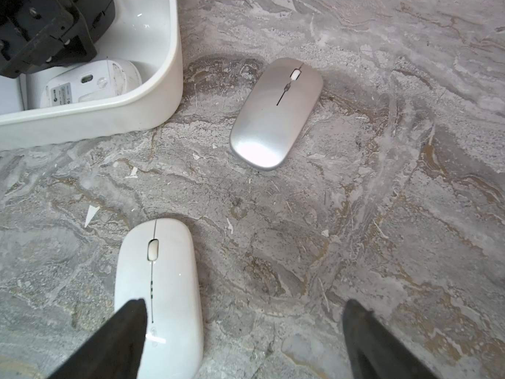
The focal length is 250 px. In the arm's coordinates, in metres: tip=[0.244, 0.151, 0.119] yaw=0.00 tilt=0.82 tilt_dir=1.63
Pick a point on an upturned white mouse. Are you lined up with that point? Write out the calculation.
Upturned white mouse: pixel (89, 83)
Going straight down, the gripper lands at: (254, 290)
Offset right in the picture: about -0.146 m
Offset up in the picture: about 0.159 m
Picture right, in the arm's axes = (cos(yaw), sin(yaw)) = (cos(0.00), sin(0.00)) = (1.000, 0.000)
Picture up, in the arm's axes = (-sin(yaw), cos(yaw)) = (0.000, 1.000)
Move = offset right * picture right + offset up * picture up = -0.146 * (1.000, 0.000) + 0.159 * (0.000, 1.000) = (-0.146, 0.159) m
New position = tip + move = (0.244, 0.151) + (-0.146, 0.159) = (0.098, 0.310) m
Length of the move = sqrt((-0.146)^2 + 0.159^2) = 0.216 m
Lined up (within 0.02 m)? 0.216 >= 0.02, so no
